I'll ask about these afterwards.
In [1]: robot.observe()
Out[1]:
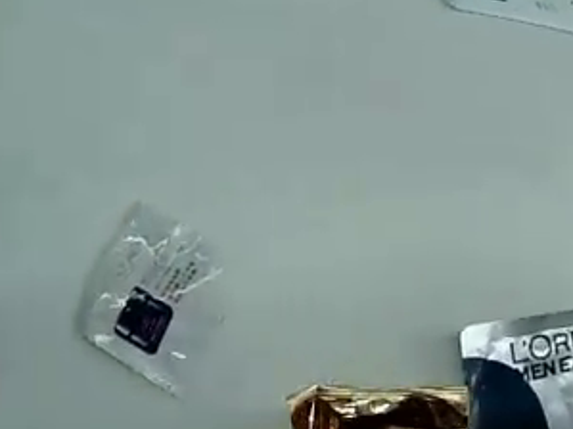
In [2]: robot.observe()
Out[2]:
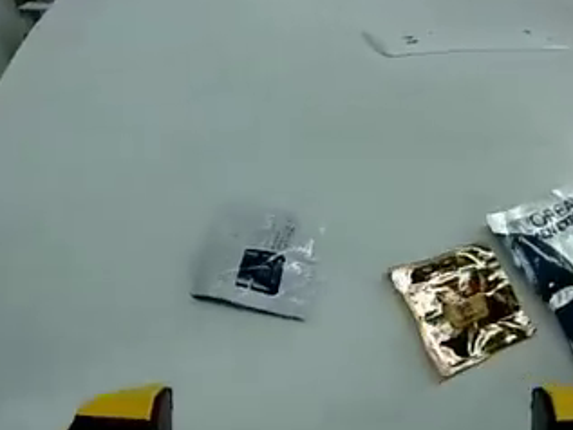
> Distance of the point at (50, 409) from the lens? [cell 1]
Somewhere near 15.1 centimeters.
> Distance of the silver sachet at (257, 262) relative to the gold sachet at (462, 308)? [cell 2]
10.8 centimeters
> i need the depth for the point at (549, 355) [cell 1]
The point at (549, 355) sits about 14.6 centimeters away.
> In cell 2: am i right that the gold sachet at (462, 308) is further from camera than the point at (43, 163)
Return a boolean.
false
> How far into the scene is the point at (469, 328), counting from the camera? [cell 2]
16.8 centimeters.
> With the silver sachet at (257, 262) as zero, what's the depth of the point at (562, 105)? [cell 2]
It's 8.6 centimeters deeper.
